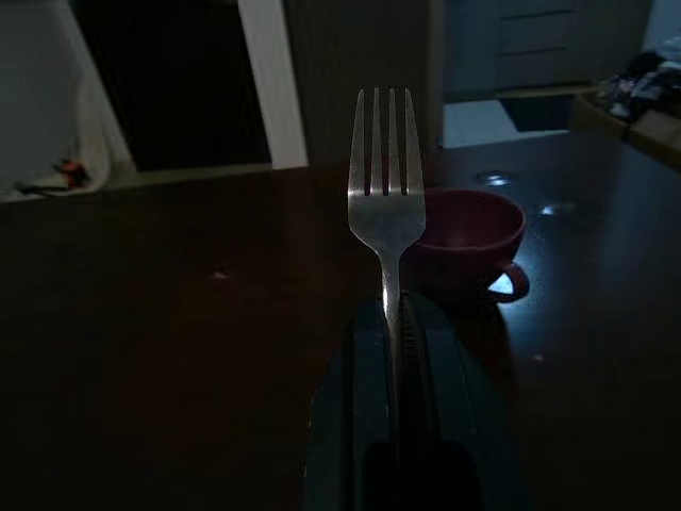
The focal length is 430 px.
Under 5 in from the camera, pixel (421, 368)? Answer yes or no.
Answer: yes
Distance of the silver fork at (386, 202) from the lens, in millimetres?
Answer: Maybe 124 mm.
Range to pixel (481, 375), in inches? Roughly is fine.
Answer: Looks like 3 in.
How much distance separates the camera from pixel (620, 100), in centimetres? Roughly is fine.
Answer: About 142 cm from the camera.
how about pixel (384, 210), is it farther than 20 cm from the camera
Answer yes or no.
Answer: no
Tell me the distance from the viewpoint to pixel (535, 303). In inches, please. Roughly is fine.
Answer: That's 13 in.
